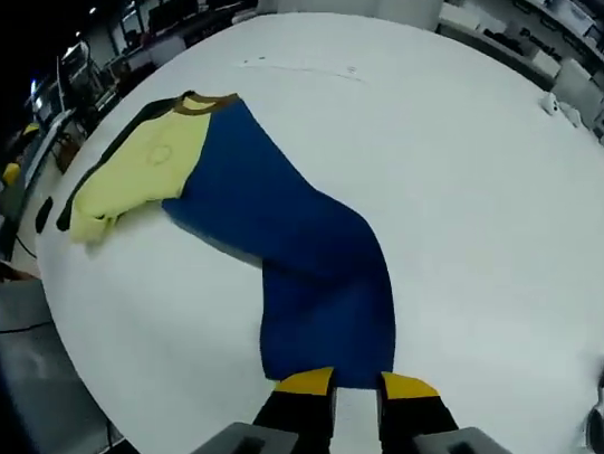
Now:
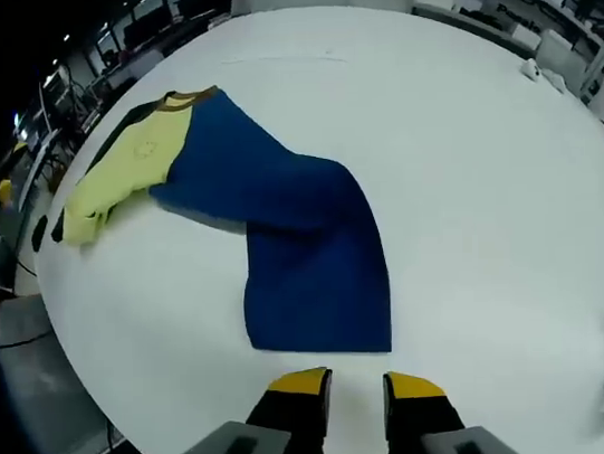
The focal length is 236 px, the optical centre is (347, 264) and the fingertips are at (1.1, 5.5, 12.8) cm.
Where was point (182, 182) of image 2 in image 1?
[196, 200]
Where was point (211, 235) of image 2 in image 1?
[225, 261]
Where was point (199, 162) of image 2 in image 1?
[214, 181]
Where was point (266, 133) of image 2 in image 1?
[285, 159]
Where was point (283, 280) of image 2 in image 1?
[297, 317]
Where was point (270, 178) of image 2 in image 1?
[288, 213]
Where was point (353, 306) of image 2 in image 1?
[360, 345]
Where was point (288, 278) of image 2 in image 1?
[302, 317]
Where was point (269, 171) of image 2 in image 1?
[285, 206]
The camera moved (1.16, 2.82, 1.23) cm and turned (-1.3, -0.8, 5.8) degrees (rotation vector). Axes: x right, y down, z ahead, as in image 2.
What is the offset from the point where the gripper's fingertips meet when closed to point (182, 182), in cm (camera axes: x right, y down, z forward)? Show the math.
Same point in image 1: (196, 200)
Lens distortion: too large to triangulate
Depth ≈ 17.5 cm
Right of the camera ≈ -15.8 cm
Down from the camera ≈ -7.8 cm
Offset = (right, down, depth) − fingertips = (-15.8, -7.8, 17.5) − (1.1, 5.5, 12.8) = (-16.9, -13.3, 4.7) cm
Between the fingers? no
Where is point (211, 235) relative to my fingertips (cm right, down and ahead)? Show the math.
Same point in image 1: (225, 261)
Lens distortion: too large to triangulate
Depth ≈ 16.9 cm
Right of the camera ≈ -11.2 cm
Down from the camera ≈ -2.3 cm
Offset = (right, down, depth) − fingertips = (-11.2, -2.3, 16.9) − (1.1, 5.5, 12.8) = (-12.3, -7.8, 4.1) cm
Between the fingers? no
